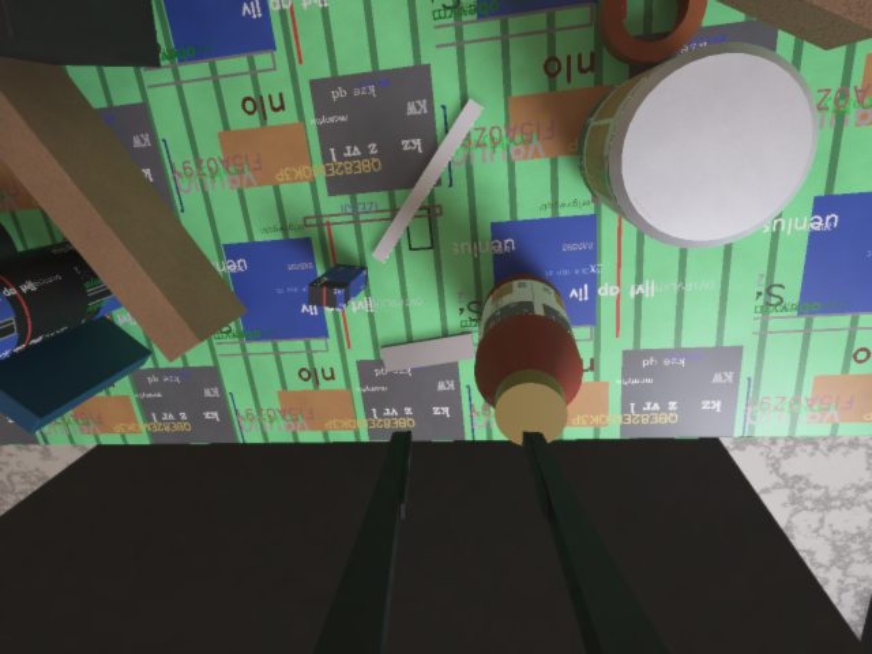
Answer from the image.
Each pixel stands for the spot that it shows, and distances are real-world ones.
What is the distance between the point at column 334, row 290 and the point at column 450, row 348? Roughly 95 millimeters
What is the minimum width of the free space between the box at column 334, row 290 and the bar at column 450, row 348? Roughly 45 millimeters
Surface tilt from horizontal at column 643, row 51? Roughly 0 deg
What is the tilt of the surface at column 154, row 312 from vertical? Roughly 90 deg
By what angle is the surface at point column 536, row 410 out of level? Roughly 0 deg
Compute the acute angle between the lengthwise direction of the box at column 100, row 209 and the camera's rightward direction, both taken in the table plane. Roughly 57 deg
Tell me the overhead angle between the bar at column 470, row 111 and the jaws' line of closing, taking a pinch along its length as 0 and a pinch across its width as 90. Roughly 56 deg
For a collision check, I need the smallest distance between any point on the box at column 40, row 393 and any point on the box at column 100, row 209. Roughly 61 millimeters
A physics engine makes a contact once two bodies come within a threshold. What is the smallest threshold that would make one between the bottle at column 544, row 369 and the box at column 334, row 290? Roughly 80 millimeters
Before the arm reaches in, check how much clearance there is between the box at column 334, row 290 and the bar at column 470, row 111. Roughly 9 millimeters
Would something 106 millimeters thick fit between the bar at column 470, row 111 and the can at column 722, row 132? No
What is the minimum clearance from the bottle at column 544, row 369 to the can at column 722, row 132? Roughly 57 millimeters
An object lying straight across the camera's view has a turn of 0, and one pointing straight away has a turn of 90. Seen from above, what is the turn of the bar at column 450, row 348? Roughly 13 deg
